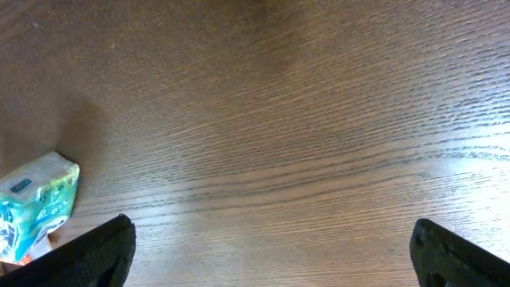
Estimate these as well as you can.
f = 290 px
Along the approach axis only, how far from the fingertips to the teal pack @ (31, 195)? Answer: 0.090 meters
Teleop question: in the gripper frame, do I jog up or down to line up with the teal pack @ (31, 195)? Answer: Down
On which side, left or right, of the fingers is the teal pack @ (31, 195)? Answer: Left
